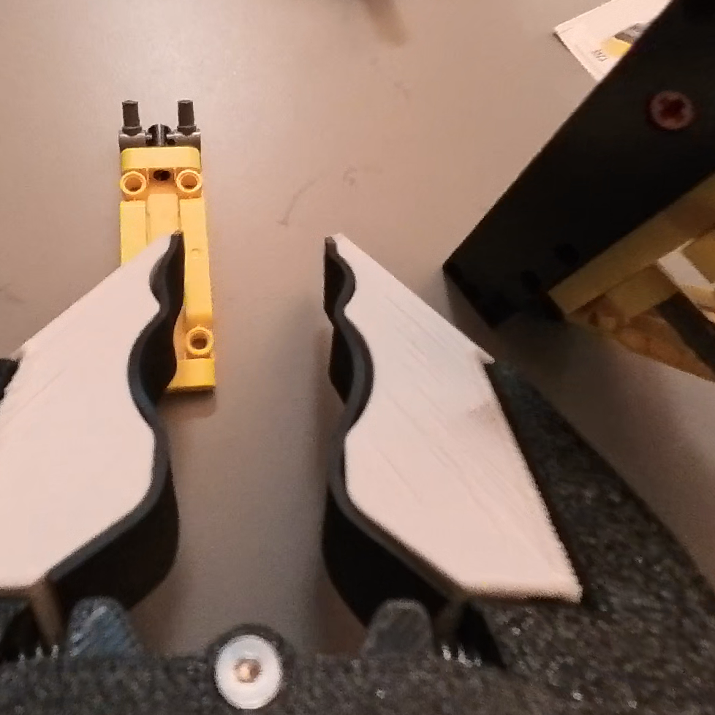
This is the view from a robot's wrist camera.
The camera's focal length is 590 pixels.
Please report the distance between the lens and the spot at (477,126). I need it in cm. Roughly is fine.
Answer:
20
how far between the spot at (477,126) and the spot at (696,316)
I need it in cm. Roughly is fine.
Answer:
10
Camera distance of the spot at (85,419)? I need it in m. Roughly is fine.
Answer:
0.08
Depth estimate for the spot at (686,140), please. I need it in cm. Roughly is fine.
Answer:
11
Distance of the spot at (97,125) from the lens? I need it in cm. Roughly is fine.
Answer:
17
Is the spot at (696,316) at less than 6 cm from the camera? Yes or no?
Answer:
No.
